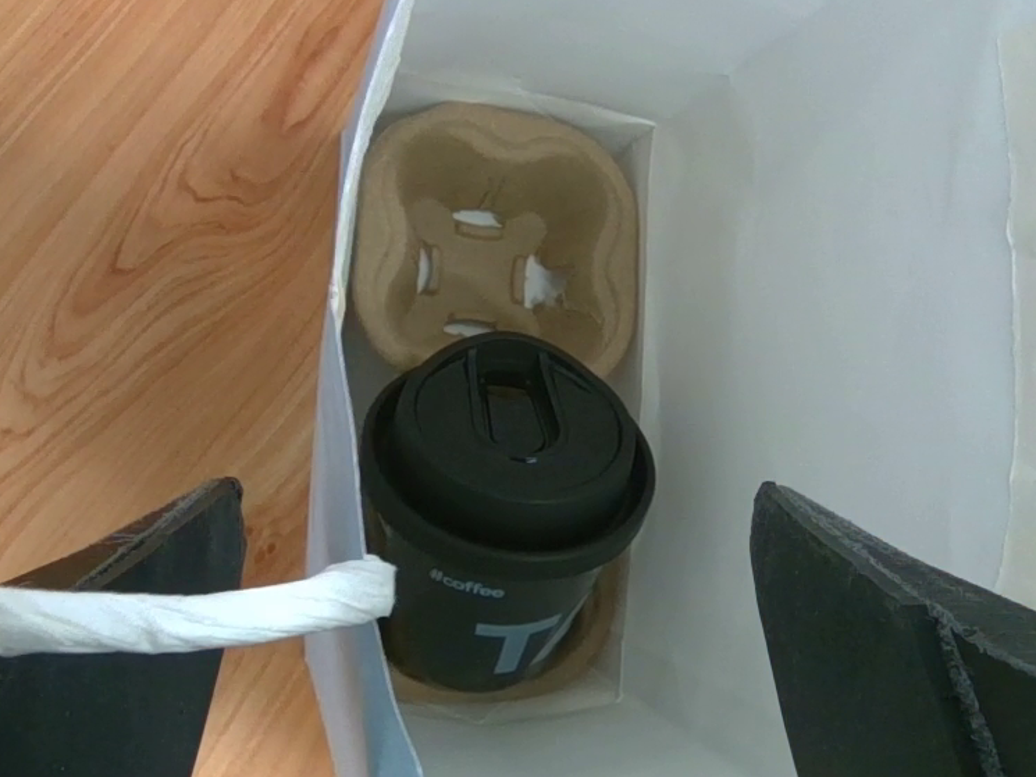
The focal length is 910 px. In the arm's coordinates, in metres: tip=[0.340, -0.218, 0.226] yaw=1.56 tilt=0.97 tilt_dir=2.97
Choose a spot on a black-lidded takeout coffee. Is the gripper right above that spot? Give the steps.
Black-lidded takeout coffee: at (504, 448)
Going straight down, the gripper lands at: (412, 493)
Offset right in the image ≈ 0.027 m
Offset up in the image ≈ 0.013 m
Image right, in the arm's axes = (cos(yaw), sin(yaw)) = (cos(1.56), sin(1.56)) = (0.011, 1.000)
Image up, in the arm's axes = (-sin(yaw), cos(yaw)) = (-1.000, 0.011)
Move = offset right × image right + offset up × image up = 0.027 × (0.011, 1.000) + 0.013 × (-1.000, 0.011) = (-0.013, 0.027) m
Target = tip + move = (0.340, -0.218) + (-0.013, 0.027) = (0.327, -0.191) m
Distance to move = √((-0.013)² + 0.027²) = 0.030 m
Lined up (within 0.02 m)? 0.030 ≥ 0.02, so no
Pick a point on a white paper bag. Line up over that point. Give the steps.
White paper bag: at (917, 86)
Going straight down, the gripper lands at: (412, 493)
Offset right in the image ≈ 0.105 m
Offset up in the image ≈ 0.096 m
Image right, in the arm's axes = (cos(yaw), sin(yaw)) = (cos(1.56), sin(1.56)) = (0.011, 1.000)
Image up, in the arm's axes = (-sin(yaw), cos(yaw)) = (-1.000, 0.011)
Move = offset right × image right + offset up × image up = 0.105 × (0.011, 1.000) + 0.096 × (-1.000, 0.011) = (-0.095, 0.106) m
Target = tip + move = (0.340, -0.218) + (-0.095, 0.106) = (0.245, -0.112) m
Distance to move = √((-0.095)² + 0.106²) = 0.142 m
Already lined up (within 0.02 m)? 0.142 ≥ 0.02, so no
